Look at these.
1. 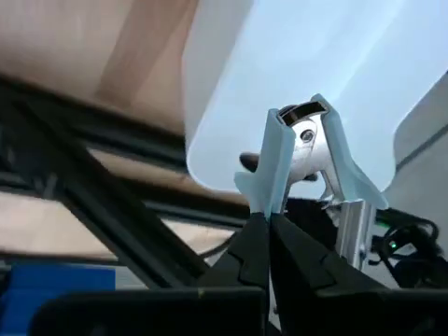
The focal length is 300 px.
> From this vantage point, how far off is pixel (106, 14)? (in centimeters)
From the viewpoint of this photo, pixel (106, 14) is 15.6cm away.
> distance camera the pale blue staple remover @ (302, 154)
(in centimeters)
The pale blue staple remover @ (302, 154) is at a depth of 11.4cm.
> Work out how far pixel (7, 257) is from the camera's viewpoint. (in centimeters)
In this image, the depth of pixel (7, 257) is roughly 26.7cm.
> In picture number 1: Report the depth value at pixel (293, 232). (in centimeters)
Relative to the camera, pixel (293, 232) sits at a depth of 8.6cm.
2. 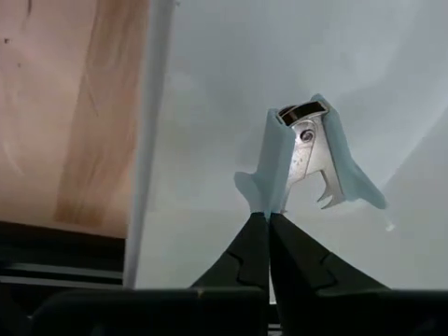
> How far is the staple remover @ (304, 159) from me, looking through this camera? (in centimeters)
The staple remover @ (304, 159) appears at a camera distance of 11.1cm.
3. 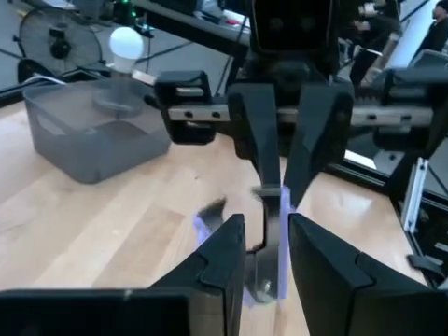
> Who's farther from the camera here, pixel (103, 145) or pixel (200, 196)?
Given pixel (103, 145) and pixel (200, 196), the farther one from the lens is pixel (200, 196).
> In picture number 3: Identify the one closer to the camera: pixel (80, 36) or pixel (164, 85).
In the depth comparison of pixel (80, 36) and pixel (164, 85), the closer one is pixel (164, 85).
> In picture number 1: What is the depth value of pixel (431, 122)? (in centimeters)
From the lens, pixel (431, 122) is about 139.0cm away.
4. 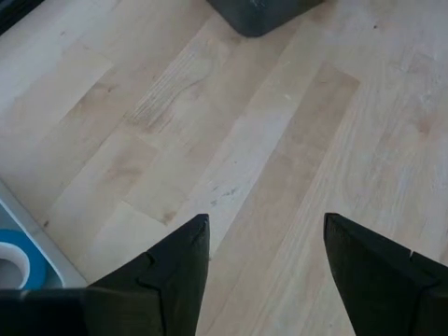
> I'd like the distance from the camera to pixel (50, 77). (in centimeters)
The range from the camera to pixel (50, 77) is 30.5cm.
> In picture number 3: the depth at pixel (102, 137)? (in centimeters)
Looking through the camera, pixel (102, 137) is about 37.3cm away.
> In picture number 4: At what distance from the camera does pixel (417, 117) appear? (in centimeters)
The camera sees pixel (417, 117) at a depth of 32.9cm.
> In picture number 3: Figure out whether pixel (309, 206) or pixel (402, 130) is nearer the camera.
When pixel (402, 130) and pixel (309, 206) are compared by distance to the camera, the closer is pixel (402, 130).
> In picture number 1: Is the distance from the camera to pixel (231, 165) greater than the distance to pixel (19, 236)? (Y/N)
N
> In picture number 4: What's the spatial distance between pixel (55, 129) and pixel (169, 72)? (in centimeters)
Measured point to point, pixel (55, 129) and pixel (169, 72) are 12.3cm apart.
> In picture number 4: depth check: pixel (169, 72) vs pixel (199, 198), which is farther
Between pixel (199, 198) and pixel (169, 72), the one that lies farther from the camera is pixel (169, 72).
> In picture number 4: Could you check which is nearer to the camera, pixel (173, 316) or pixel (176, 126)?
Depth-wise, of pixel (173, 316) and pixel (176, 126), the nearer is pixel (173, 316).
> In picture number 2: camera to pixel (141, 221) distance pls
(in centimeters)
The range from the camera to pixel (141, 221) is 16.7cm.
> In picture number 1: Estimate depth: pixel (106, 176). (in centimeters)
The estimated depth of pixel (106, 176) from the camera is 15.0cm.
